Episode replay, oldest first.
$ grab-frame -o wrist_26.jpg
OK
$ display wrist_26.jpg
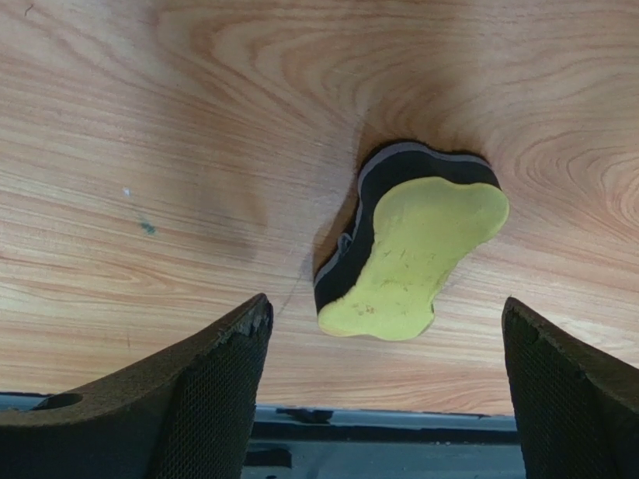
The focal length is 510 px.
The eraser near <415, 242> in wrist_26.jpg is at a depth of 0.135 meters.
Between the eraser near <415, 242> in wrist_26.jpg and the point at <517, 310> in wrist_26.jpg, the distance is 0.033 meters.
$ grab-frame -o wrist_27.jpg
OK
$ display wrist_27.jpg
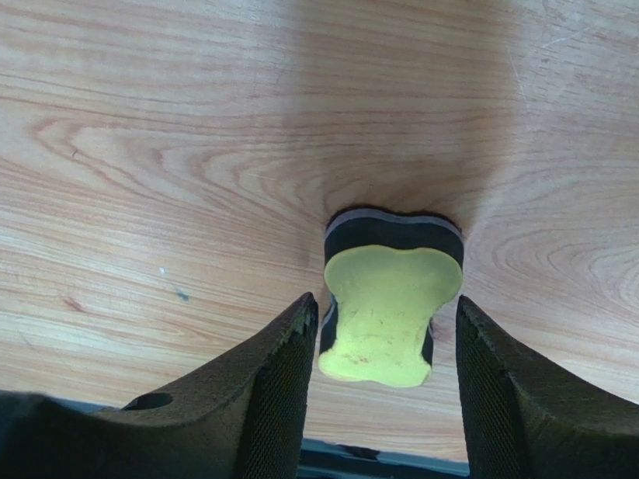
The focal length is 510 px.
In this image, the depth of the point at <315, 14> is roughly 0.105 meters.
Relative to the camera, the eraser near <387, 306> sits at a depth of 0.144 meters.
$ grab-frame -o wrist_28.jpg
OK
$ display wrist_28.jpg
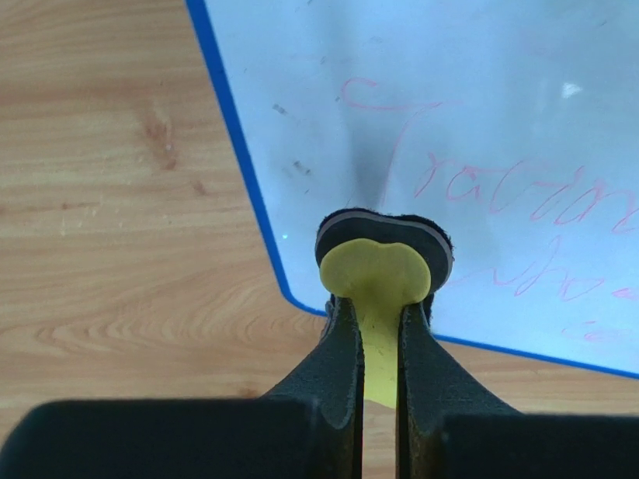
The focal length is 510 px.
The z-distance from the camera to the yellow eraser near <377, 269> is 0.130 meters.
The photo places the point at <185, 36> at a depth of 0.259 meters.
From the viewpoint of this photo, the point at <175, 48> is 0.262 meters away.
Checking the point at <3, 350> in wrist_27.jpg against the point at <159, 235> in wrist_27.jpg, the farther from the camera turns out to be the point at <3, 350> in wrist_27.jpg.
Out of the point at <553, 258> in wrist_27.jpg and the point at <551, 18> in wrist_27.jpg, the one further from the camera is the point at <553, 258> in wrist_27.jpg.
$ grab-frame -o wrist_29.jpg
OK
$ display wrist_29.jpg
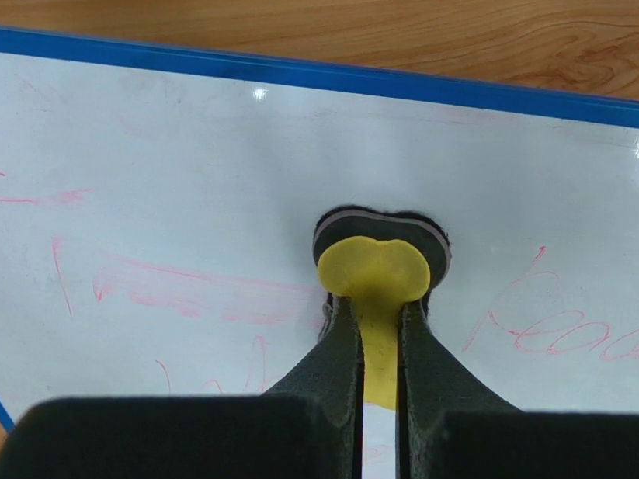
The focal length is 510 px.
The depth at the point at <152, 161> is 0.137 meters.
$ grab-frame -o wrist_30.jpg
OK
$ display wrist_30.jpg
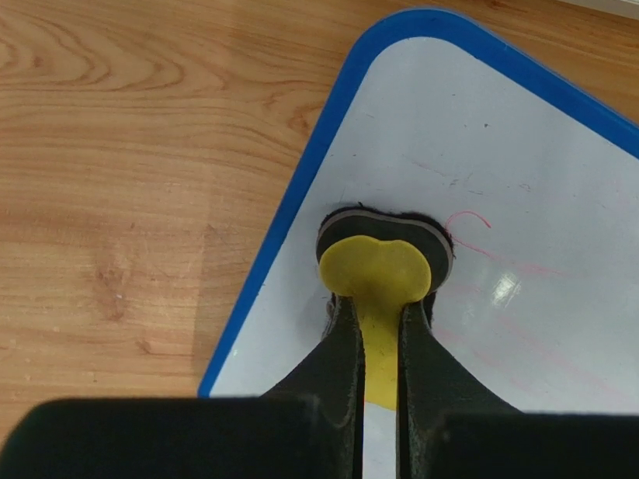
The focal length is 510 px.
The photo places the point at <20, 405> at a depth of 0.250 meters.
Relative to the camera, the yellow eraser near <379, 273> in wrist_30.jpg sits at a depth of 0.129 meters.
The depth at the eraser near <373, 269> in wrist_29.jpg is 0.128 meters.
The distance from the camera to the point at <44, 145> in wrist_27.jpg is 0.143 meters.
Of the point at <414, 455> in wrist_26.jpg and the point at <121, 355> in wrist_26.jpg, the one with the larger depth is the point at <414, 455> in wrist_26.jpg.
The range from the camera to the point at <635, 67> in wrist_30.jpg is 0.238 meters.
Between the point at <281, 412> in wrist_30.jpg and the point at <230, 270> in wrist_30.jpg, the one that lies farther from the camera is the point at <230, 270> in wrist_30.jpg.
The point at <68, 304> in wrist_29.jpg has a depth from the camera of 0.175 meters.
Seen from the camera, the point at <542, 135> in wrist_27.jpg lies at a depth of 0.115 meters.
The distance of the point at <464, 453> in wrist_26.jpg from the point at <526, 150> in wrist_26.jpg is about 0.239 meters.
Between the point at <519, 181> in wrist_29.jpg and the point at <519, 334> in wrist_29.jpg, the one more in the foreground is the point at <519, 181> in wrist_29.jpg.
